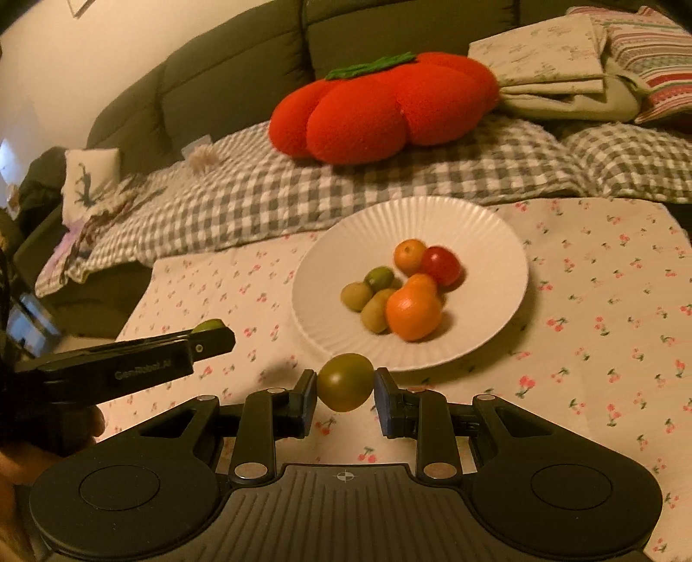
**would the red fruit at pixel (440, 264) be more than 2 centimetres across
True or false?**
true

**Depth reading at the olive-green fruit at pixel (380, 278), in cm? Just the number.**
29.0

**Pick the nearer of the small orange at pixel (409, 252) and the green fruit at pixel (347, 377).**
green fruit

**Say the depth of the red fruit at pixel (440, 264). Answer in cm. Just the number.**
26.7

